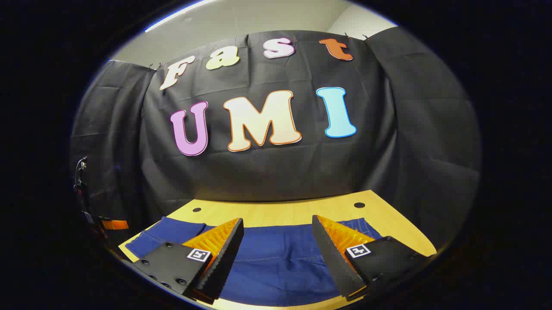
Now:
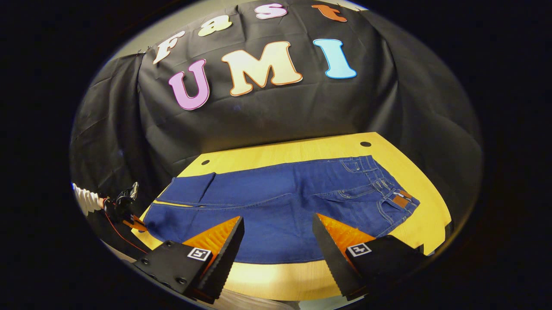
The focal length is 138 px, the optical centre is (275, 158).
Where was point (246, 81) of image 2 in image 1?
[244, 136]
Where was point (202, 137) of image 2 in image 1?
[196, 184]
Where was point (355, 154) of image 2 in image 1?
[347, 218]
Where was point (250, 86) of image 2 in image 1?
[248, 143]
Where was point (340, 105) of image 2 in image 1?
[336, 165]
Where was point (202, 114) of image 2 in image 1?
[198, 163]
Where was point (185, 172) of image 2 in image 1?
[175, 215]
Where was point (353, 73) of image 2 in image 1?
[353, 129]
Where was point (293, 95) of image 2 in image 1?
[290, 156]
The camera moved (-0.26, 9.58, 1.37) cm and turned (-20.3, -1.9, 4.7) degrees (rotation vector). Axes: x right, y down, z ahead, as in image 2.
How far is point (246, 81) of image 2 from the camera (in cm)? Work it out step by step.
In image 1: (244, 136)
Lens distortion: too large to triangulate
Depth by eye ≈ 55.6 cm
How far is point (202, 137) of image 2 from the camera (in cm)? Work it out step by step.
In image 1: (196, 184)
Lens distortion: too large to triangulate
Depth by eye ≈ 71.1 cm
